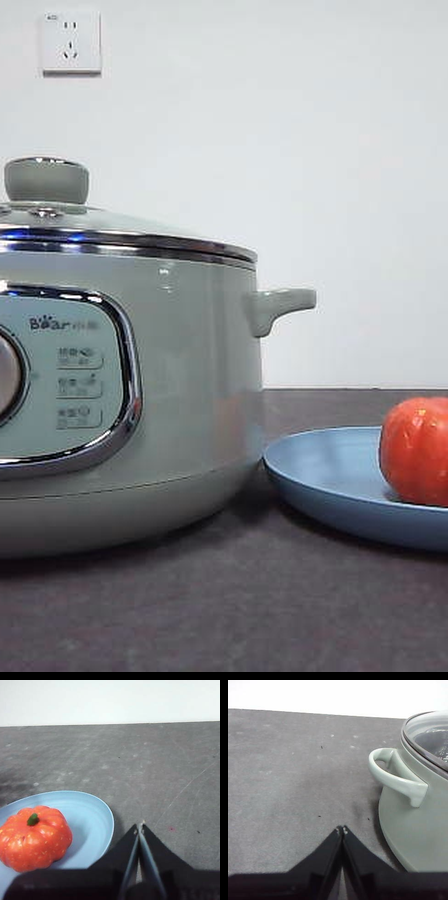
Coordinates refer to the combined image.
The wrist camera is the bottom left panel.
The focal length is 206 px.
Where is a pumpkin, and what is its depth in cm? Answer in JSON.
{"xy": [33, 838], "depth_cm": 22.2}
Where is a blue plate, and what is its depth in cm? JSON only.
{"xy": [97, 818], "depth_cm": 31.6}
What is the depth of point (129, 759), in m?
0.497
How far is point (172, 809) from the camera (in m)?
0.333
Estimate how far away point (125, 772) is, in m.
0.443
